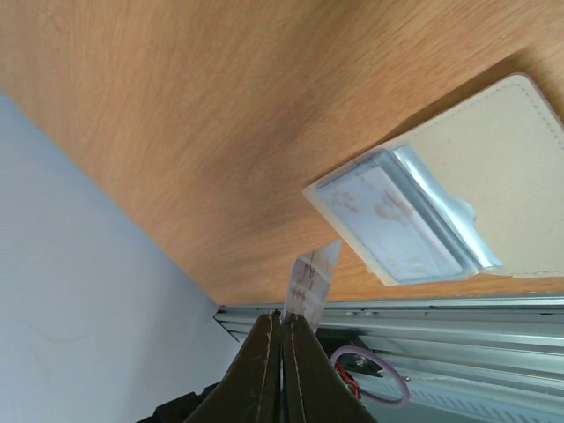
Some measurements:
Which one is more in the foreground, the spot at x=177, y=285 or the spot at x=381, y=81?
the spot at x=381, y=81

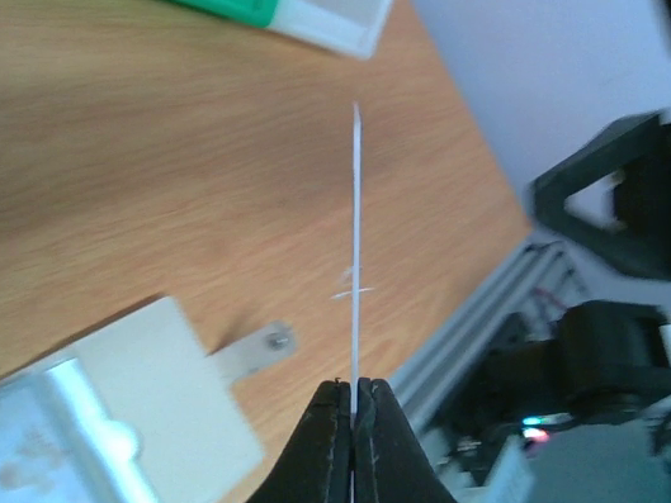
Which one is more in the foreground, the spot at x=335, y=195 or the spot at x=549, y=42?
the spot at x=335, y=195

